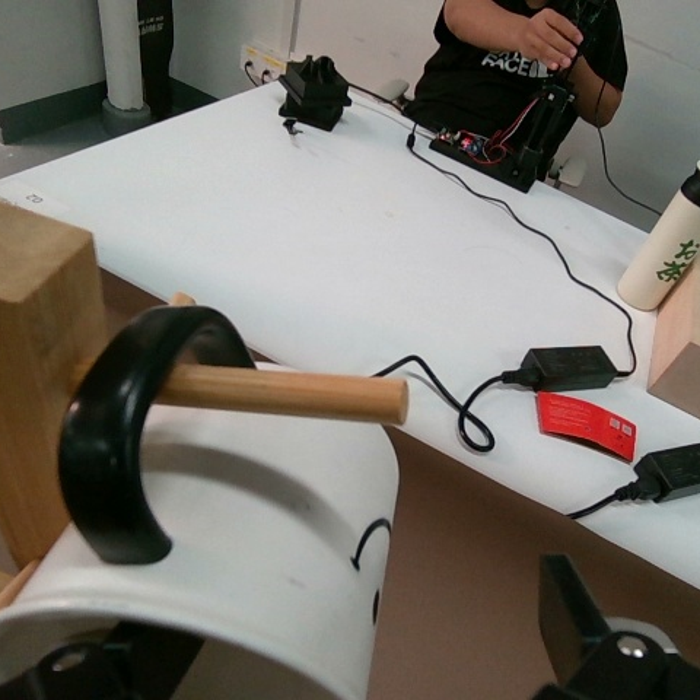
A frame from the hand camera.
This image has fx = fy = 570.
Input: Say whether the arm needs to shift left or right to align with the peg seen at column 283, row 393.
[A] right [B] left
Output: [B] left
